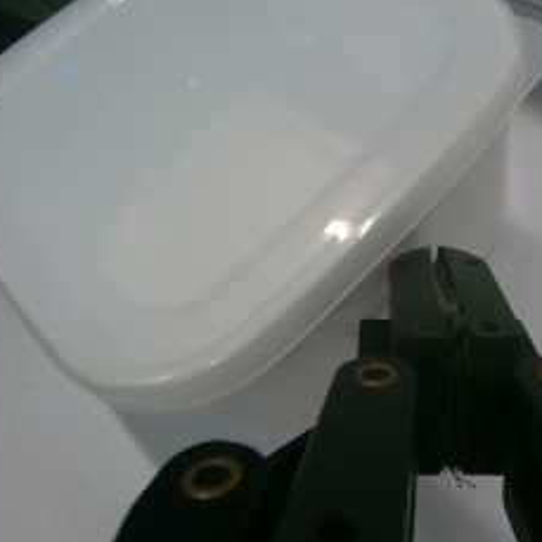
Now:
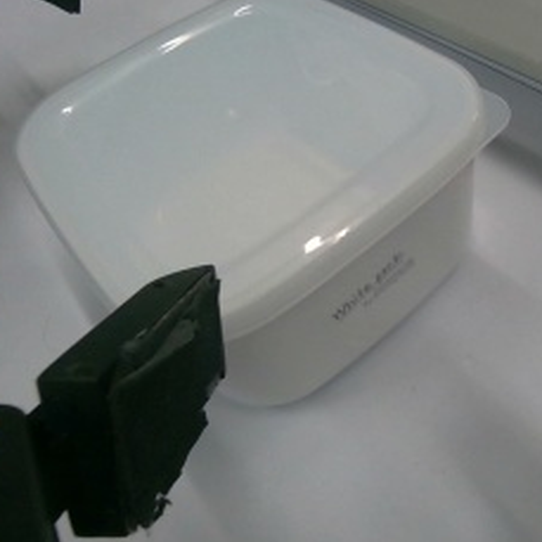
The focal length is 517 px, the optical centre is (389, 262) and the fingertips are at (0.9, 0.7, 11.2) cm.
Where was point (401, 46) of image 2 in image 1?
out of view
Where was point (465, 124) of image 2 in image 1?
[502, 65]
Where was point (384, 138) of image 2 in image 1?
[399, 93]
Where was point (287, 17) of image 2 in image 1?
out of view
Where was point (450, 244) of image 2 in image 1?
[486, 216]
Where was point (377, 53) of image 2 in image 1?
out of view
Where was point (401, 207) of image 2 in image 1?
[435, 183]
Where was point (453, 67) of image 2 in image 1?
out of view
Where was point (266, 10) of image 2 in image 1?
out of view
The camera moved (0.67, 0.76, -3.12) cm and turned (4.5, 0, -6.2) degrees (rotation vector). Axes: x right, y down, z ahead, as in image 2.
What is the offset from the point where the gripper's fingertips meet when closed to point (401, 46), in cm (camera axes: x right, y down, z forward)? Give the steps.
In image 1: out of view, so can't triangulate
Estimated depth ≈ 15.7 cm
Right of the camera = (x - centre x) * depth / focal length = (401 - 389) * 15.7 / 517 = 0.4 cm
Down from the camera = (y - centre y) * depth / focal length = (46 - 262) * 15.7 / 517 = -6.6 cm
From the fingertips = (right, down, depth) - fingertips = (0.4, -6.6, 15.7) - (0.9, 0.7, 11.2) = (-0.5, -7.3, 4.5) cm
Between the fingers? no
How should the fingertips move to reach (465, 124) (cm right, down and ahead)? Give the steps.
In image 1: (502, 65)
Lens distortion: small
Corrected for the turn = (502, 65) rotated by (-4.5, 0, 6.2) degrees = (517, 123)
Shift in x = 517 - 465 = 52 px
Pixels from centre = 517 - 389 = 128 px
Depth = (focal length * move right - pixels from centre * move ahead) / shift = (517 * 0.67 - 128 * (-3.12)) / 52 = (346.39 - (-399.36)) / 52 = 745.75 / 52 = 14.3 cm
Right of the camera = (x - centre x) * depth / focal length = (465 - 389) * 14.3 / 517 = 2.1 cm
Down from the camera = (y - centre y) * depth / focal length = (124 - 262) * 14.3 / 517 = -3.8 cm
From the fingertips = (right, down, depth) - fingertips = (2.1, -3.8, 14.3) - (0.9, 0.7, 11.2) = (1.2, -4.5, 3.1) cm
Between the fingers? no
